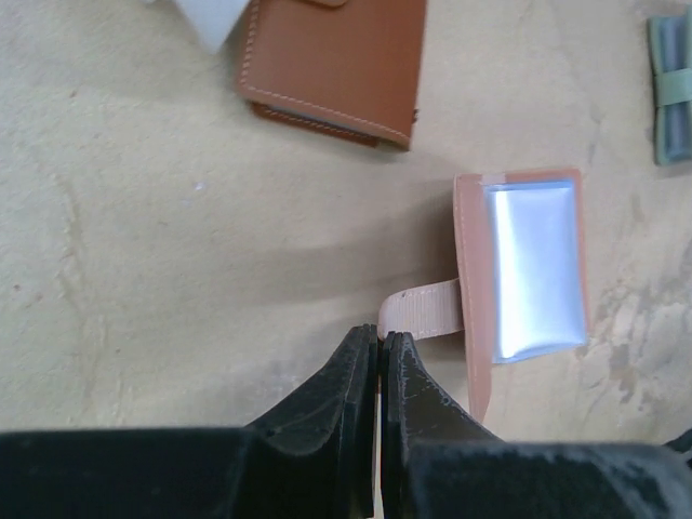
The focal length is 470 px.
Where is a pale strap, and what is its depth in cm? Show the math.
Location: (422, 310)
Edge pixels: (378, 318), (460, 305)
Apparent size = √((460 − 378)² + (318 − 305)²) = 83 px
True size ≈ 3.3 cm
Depth = focal length × true size / apparent size = 470 × 3.3 / 83 = 18.7 cm
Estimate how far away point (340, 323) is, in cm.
21.3
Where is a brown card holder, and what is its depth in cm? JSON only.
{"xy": [329, 51], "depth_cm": 18.2}
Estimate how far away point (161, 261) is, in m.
0.171
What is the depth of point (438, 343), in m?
0.244
